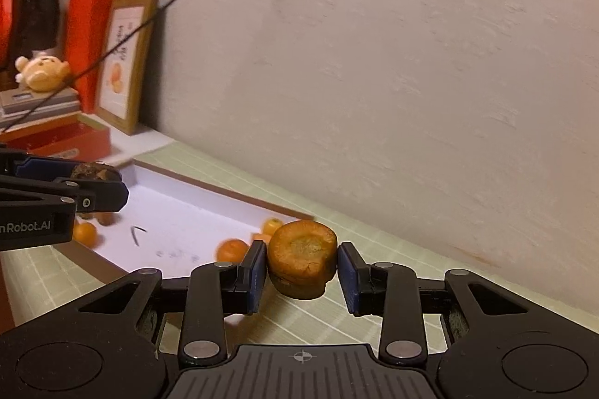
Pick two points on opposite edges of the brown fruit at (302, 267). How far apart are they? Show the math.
Physical size ≈ 3.3 cm
Opposite edges: (302, 220), (302, 299)
Size in the image = 299 - 220 = 79 px
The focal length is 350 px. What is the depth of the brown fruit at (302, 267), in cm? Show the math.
Depth = focal length × physical size / size in the image = 350 × 3.3 / 79 = 14.6 cm
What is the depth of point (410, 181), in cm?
49.8
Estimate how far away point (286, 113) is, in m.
0.60
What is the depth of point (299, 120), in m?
0.58
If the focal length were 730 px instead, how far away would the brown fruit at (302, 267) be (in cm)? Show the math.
Depth = focal length × physical size / size in the image = 730 × 3.3 / 79 = 30.5 cm
